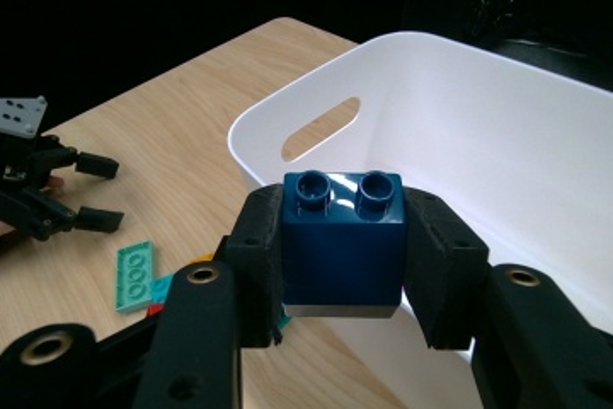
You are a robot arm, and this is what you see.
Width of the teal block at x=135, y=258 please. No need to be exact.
Around 0.03 m across.
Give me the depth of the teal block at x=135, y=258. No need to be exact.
I'd estimate 0.34 m.
